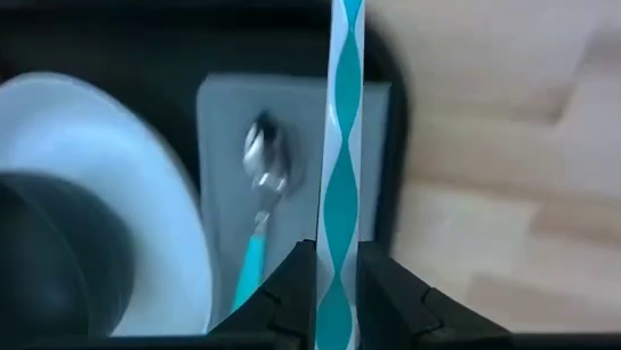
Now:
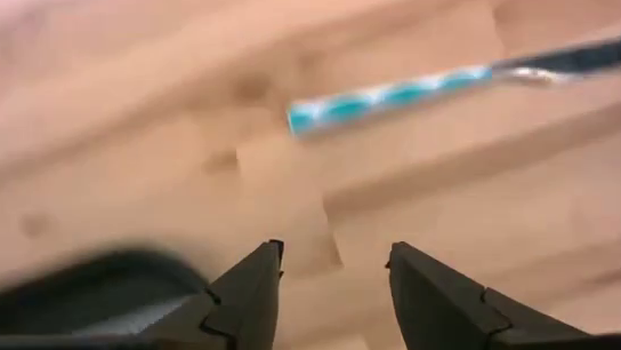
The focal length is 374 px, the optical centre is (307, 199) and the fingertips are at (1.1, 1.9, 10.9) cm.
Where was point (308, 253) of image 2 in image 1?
[527, 96]
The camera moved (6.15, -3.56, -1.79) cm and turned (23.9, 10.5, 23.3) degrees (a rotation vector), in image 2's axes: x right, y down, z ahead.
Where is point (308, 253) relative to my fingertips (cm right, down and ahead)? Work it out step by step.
Same point in image 1: (527, 96)
Lens distortion: small
Without the rotation = (527, 96) rotated by (-23.9, -10.5, -23.3) degrees = (413, 197)
Disparity in x = 413 − 308 = 105 px
Pixels from centre = 413 − 307 = 106 px
Depth = (focal length × move right − pixels from centre × move ahead) ÷ disparity = (374 × 6.15 − 106 × (-1.79)) ÷ 105 = (2300.1 − (-189.74)) ÷ 105 = 2489.84 ÷ 105 = 23.7 cm
Right of the camera = (x − centre x) × depth ÷ focal length = (308 − 307) × 23.7 ÷ 374 = 0.1 cm
Down from the camera = (y − centre y) × depth ÷ focal length = (253 − 199) × 23.7 ÷ 374 = 3.4 cm
Offset = (right, down, depth) − fingertips = (0.1, 3.4, 23.7) − (1.1, 1.9, 10.9) = (-1.0, 1.5, 12.8) cm
Between the fingers? no
